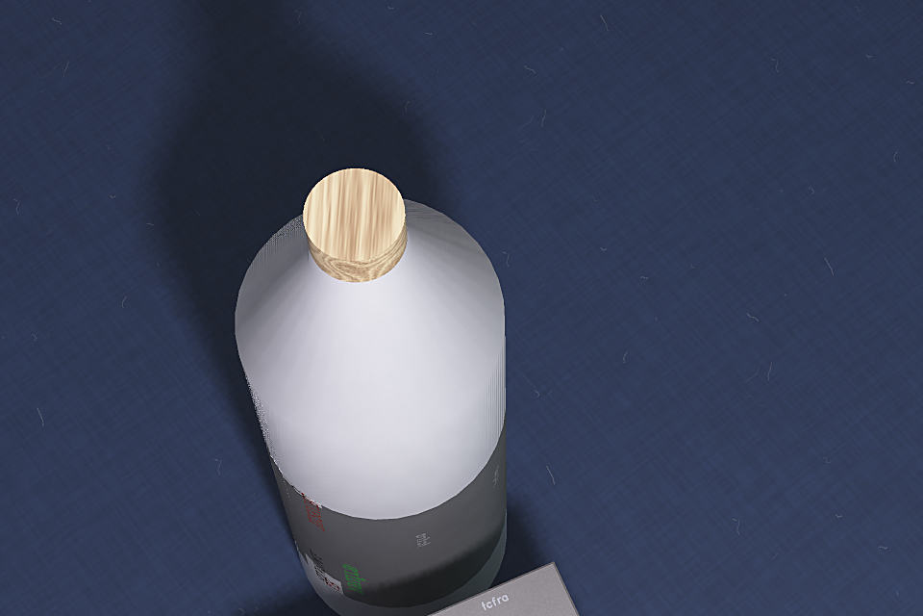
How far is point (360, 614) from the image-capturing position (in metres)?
0.922

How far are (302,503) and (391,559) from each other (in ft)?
0.153

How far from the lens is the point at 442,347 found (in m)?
0.711

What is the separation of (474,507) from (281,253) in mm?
155

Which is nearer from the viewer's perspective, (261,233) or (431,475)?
(431,475)

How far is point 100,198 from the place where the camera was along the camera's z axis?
101.8 cm

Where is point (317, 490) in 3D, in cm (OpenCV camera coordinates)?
(-4.9, 6.3, 78.3)

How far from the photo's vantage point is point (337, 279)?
67.8 cm

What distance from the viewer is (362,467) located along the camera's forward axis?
0.744 meters

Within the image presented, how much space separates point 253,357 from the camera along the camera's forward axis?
0.729 meters

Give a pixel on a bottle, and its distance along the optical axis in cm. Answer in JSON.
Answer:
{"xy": [381, 397], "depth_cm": 71.1}

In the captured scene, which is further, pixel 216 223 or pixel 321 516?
pixel 216 223

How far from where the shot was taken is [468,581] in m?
0.906

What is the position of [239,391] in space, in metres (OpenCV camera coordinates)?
(-0.095, 0.036, 0.981)

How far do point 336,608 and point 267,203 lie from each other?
19.1 centimetres

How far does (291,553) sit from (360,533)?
0.476ft

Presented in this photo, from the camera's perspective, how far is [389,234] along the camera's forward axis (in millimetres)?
666

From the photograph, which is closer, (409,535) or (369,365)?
(369,365)
